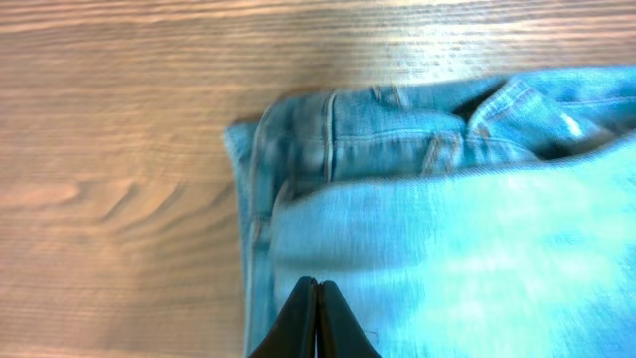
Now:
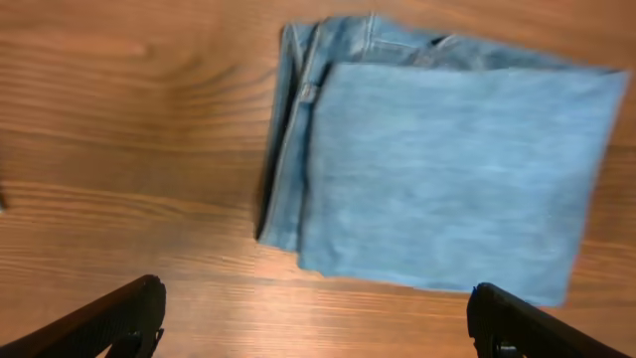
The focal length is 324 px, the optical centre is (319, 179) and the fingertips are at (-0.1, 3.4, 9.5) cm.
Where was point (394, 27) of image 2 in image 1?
[375, 108]
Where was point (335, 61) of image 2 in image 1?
[289, 180]
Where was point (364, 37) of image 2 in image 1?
[323, 141]
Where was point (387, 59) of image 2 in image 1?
[375, 162]
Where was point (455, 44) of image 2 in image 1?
[518, 100]
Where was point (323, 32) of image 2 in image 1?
[262, 140]
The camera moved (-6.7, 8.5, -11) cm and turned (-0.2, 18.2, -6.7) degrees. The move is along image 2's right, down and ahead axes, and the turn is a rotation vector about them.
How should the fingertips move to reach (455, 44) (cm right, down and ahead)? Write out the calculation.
Match in image 1: (518, 100)
Lens distortion: small
Without the rotation = (518, 100) rotated by (0.2, -18.2, 6.7) degrees = (403, 124)
Parallax in y = 124 - 44 = 80 px
Pixels from centre = 124 - 179 = -55 px
Depth = (focal length * move down - pixels from centre * move ahead) / parallax = (324 * 8.5 - (-55) * (-11)) / 80 = (2754 - 605) / 80 = 2149 / 80 = 26.9 cm
Right of the camera: about 11.4 cm
Down from the camera: about -11.3 cm
From the fingertips = (right, down, depth) - fingertips = (11.4, -11.3, 26.9) - (-0.1, 3.4, 9.5) = (11.5, -14.7, 17.4) cm
Would the fingertips close on that exact spot? no
